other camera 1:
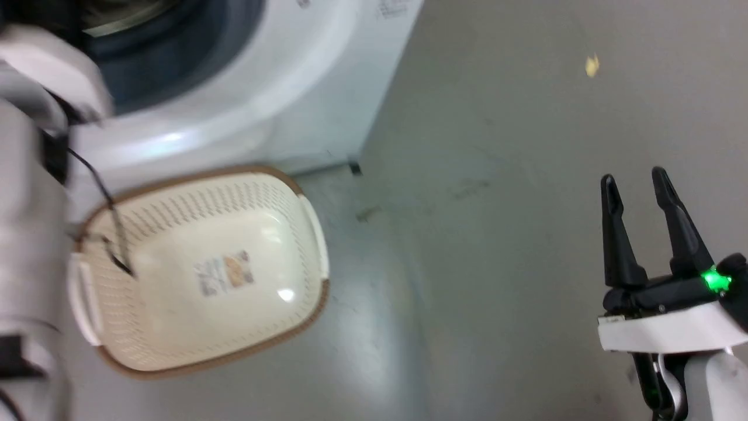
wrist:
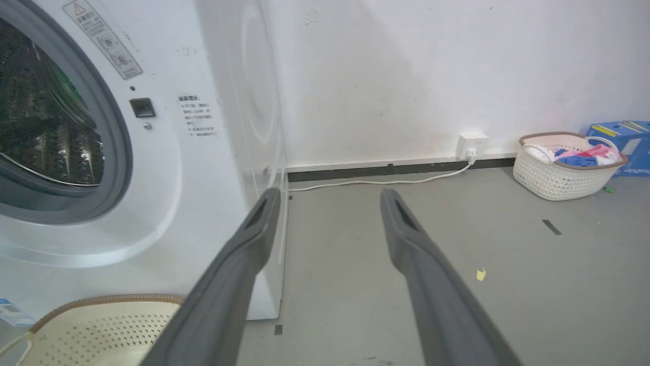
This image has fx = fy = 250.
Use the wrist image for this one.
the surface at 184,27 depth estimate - 8.8 in
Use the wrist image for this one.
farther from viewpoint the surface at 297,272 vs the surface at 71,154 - The surface at 297,272
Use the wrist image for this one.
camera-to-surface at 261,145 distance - 17.9 in
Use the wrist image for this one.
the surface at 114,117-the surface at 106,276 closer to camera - The surface at 114,117
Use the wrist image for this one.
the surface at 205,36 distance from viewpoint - 9.1 in
